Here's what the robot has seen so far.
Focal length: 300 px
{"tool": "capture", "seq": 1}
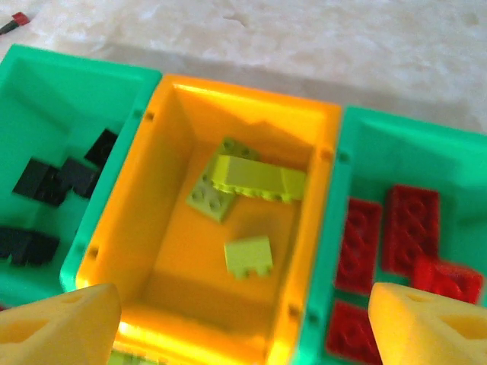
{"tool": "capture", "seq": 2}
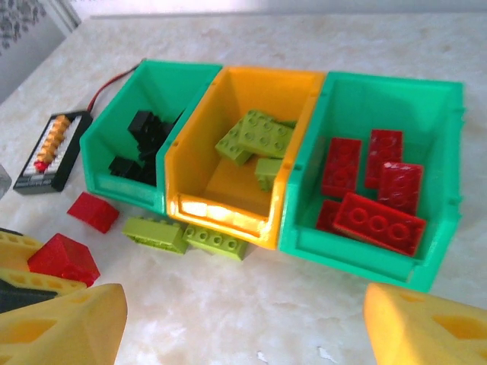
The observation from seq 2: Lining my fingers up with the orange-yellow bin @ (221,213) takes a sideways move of 2.0 cm to the left.
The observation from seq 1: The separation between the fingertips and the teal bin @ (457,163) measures 17.5 cm.
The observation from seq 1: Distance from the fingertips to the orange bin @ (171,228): 16.3 cm.
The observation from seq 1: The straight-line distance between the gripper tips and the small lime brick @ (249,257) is 11.0 cm.
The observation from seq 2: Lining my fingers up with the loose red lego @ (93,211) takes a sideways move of 16.9 cm to the left.
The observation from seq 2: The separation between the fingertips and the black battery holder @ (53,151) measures 44.3 cm.
